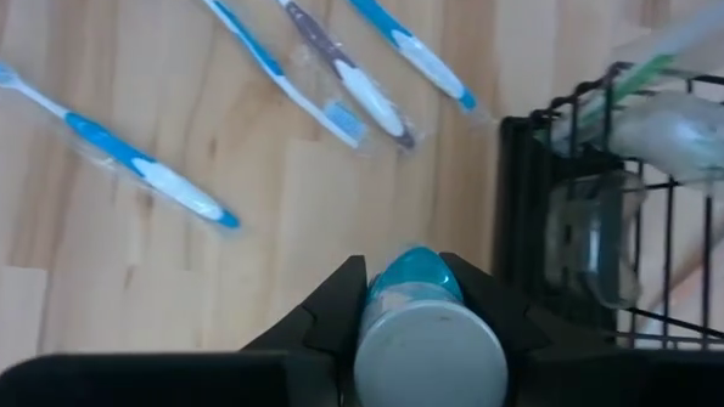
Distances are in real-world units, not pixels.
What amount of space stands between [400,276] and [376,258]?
0.555 feet

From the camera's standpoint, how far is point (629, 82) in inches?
6.03

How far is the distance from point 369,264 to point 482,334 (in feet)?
0.622

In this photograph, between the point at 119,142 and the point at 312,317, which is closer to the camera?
the point at 312,317

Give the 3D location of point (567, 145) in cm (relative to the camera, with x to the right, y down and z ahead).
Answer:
(10.1, -2.9, 19.1)

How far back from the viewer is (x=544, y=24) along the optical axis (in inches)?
10.63

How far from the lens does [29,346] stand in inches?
8.99

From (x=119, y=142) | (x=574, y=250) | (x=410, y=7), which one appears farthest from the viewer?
(x=410, y=7)

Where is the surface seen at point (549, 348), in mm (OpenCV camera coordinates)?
(29, 22, 60)

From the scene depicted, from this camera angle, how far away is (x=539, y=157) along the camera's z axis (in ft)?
0.712

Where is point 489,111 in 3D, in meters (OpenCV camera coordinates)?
(0.086, -0.062, 0.262)

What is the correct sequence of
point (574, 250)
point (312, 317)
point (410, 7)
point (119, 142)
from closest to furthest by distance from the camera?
point (312, 317), point (574, 250), point (119, 142), point (410, 7)

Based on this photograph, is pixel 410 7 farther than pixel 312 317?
Yes

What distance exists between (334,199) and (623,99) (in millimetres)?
160

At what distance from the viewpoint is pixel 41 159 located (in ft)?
0.775

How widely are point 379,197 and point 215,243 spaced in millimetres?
104

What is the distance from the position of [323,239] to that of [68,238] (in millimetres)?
150

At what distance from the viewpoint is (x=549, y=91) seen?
0.266 metres

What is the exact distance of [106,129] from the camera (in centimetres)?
23.7

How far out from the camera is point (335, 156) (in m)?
0.251

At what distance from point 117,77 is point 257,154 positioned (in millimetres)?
98

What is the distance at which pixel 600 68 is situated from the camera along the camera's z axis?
0.890 ft

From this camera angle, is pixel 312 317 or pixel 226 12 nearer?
pixel 312 317
